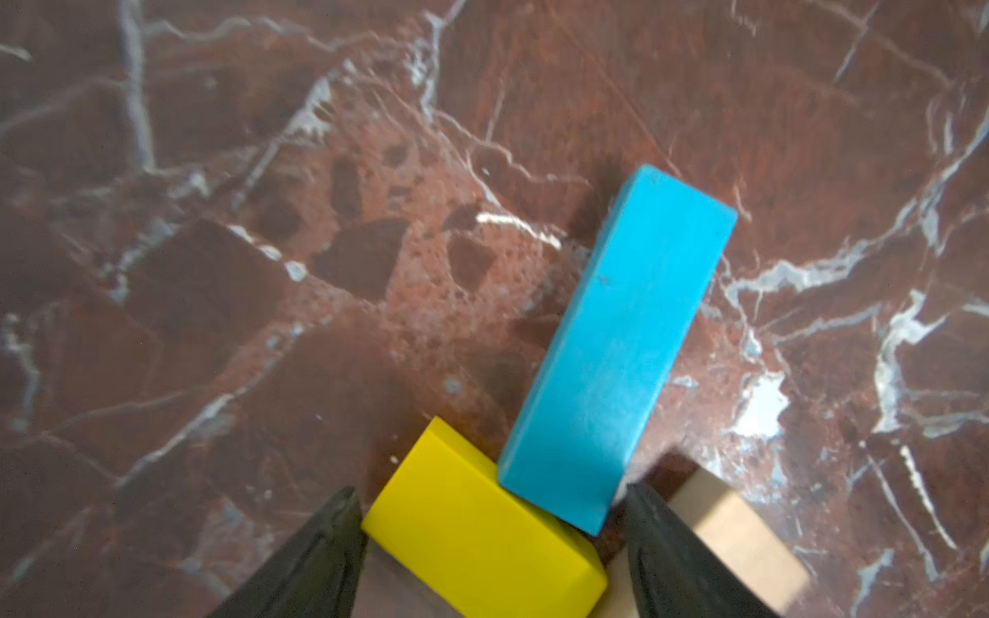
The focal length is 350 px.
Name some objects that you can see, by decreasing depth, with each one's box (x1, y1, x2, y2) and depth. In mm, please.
- blue block: [498, 166, 737, 535]; 92 mm
- yellow block: [363, 417, 607, 618]; 90 mm
- wooden block: [592, 469, 810, 618]; 88 mm

